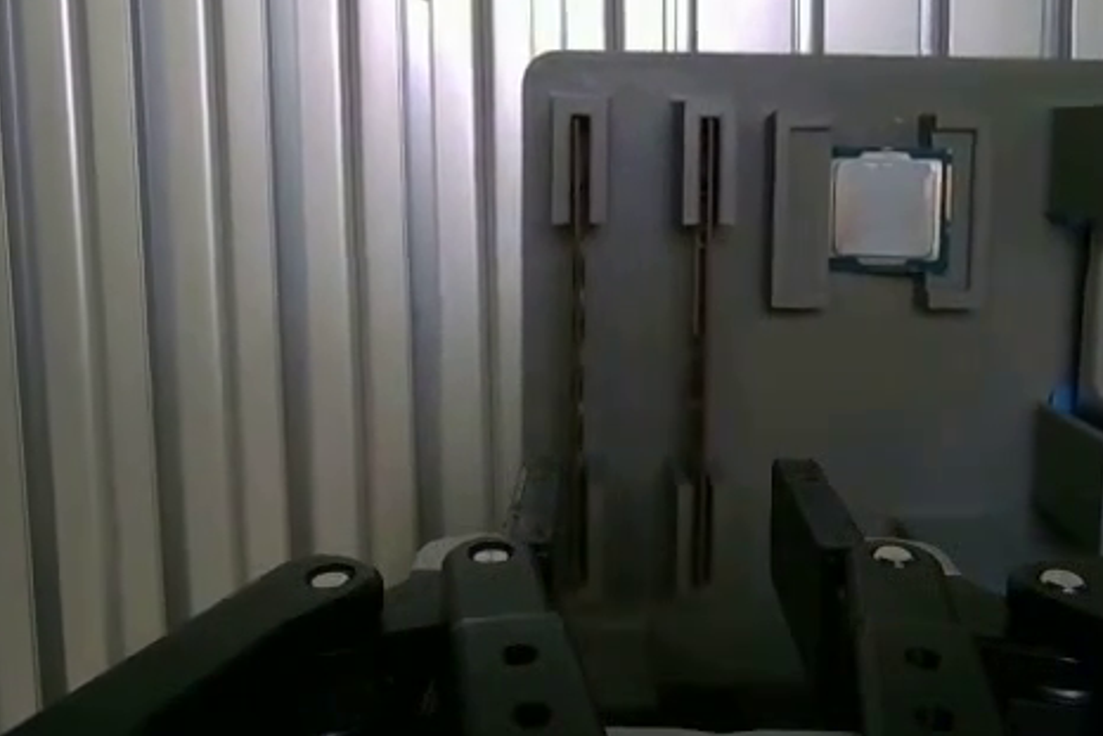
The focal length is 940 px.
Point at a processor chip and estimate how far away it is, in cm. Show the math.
Location: (888, 190)
Edges: (889, 150), (889, 268)
Size in pixels = 268 − 150 = 118 px
True size ≈ 3.5 cm
Distance = focal length × true size ÷ size in pixels = 940 × 3.5 ÷ 118 = 27.9 cm
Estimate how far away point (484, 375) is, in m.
0.290
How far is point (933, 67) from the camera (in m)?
0.281
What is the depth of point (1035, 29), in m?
0.288
